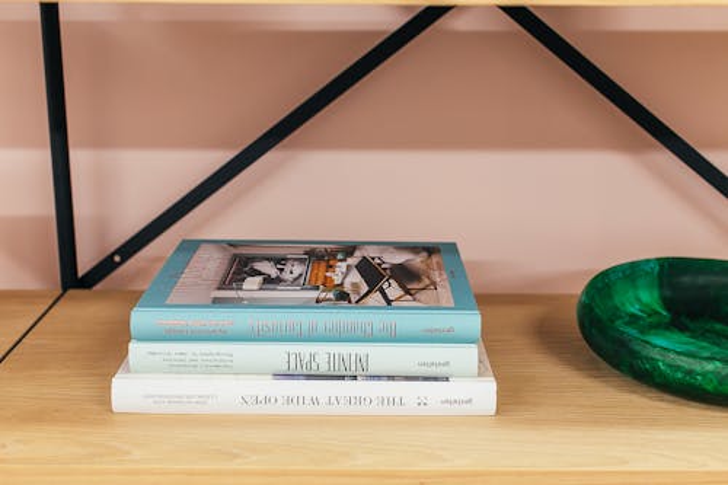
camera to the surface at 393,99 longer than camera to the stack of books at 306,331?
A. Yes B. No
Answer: A
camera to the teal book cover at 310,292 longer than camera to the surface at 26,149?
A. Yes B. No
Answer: B
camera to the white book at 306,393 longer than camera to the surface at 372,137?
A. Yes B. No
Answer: B
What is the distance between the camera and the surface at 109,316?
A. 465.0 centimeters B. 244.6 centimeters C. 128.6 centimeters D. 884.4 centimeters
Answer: C
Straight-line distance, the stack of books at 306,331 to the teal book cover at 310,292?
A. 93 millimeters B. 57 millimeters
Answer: B
